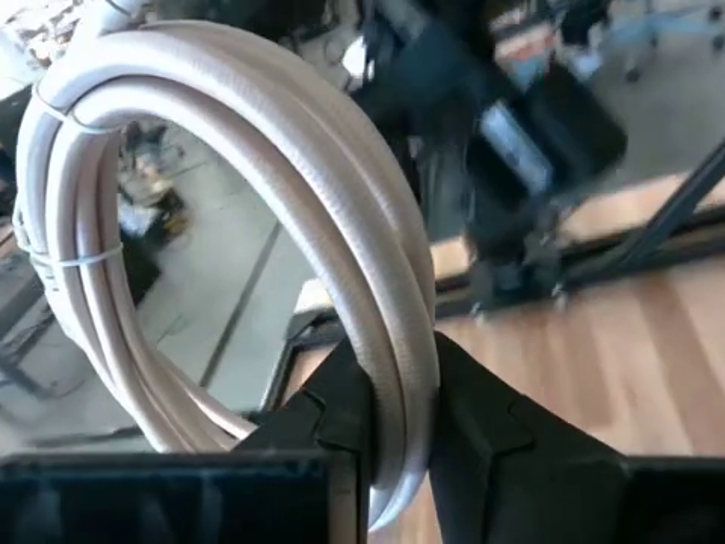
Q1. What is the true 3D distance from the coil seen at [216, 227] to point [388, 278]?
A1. Best guess: 4.488 m.

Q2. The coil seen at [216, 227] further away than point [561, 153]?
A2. Yes

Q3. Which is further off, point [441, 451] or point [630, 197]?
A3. Point [630, 197] sits farther back.

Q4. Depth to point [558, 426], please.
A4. That's 0.065 m.

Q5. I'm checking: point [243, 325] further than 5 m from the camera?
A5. No

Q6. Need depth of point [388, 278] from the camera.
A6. 0.079 m.

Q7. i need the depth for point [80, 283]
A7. It's about 0.130 m away.

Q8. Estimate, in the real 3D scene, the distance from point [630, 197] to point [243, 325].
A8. Best guess: 2.423 m.

